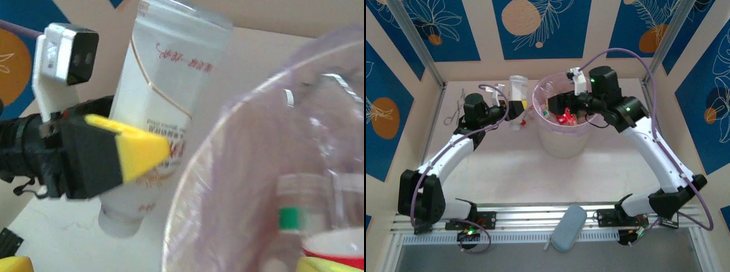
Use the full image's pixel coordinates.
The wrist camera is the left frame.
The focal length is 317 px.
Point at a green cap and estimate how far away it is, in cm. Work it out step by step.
Pixel: (288, 218)
Endpoints: (289, 207), (289, 229)
Apparent span = 229 − 207 = 22 px
Physical span ≈ 1.9 cm
Depth = focal length × physical span ÷ apparent span = 317 × 1.9 ÷ 22 = 27.4 cm
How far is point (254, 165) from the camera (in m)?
0.24
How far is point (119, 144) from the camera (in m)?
0.22
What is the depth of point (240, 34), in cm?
69.9
